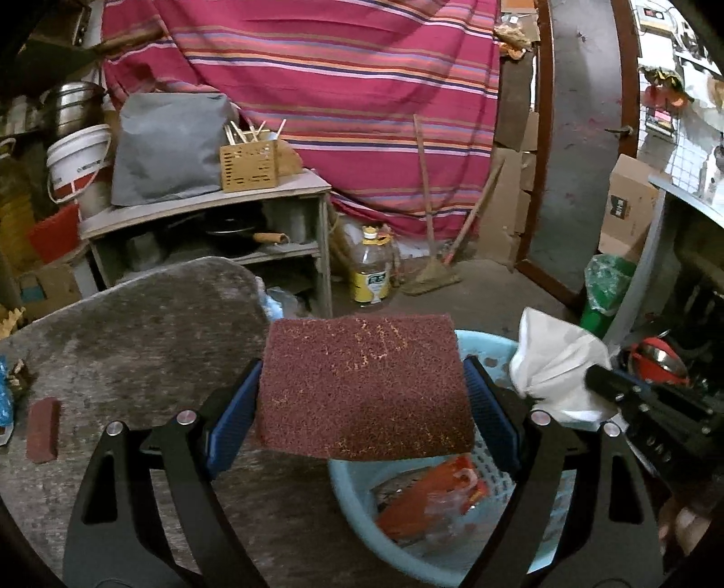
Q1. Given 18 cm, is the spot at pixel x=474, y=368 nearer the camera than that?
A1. yes

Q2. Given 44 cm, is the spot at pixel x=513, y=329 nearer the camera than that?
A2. no

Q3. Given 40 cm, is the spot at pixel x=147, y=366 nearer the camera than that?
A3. yes

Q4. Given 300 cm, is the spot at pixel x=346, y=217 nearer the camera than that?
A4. yes

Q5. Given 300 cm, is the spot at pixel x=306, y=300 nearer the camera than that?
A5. yes

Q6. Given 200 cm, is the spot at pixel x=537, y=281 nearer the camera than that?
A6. yes

